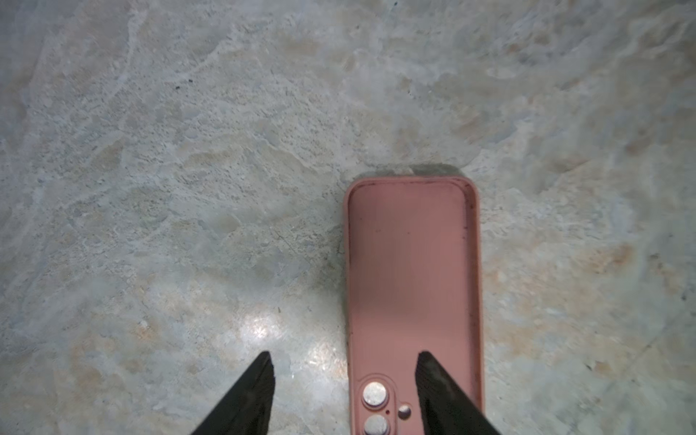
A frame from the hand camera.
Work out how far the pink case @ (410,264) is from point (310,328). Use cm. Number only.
6.8
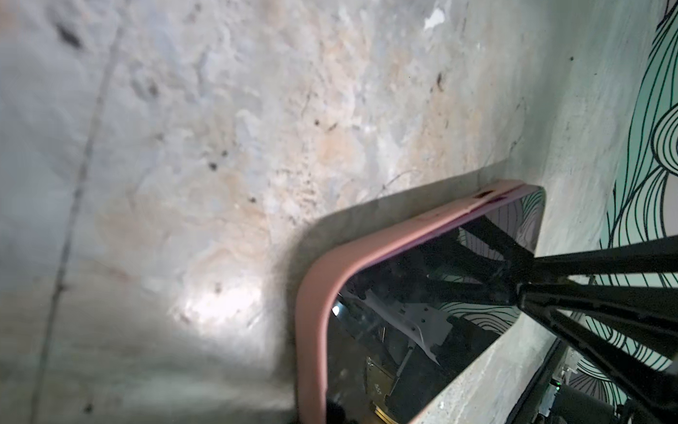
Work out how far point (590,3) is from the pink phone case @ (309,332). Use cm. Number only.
26.0
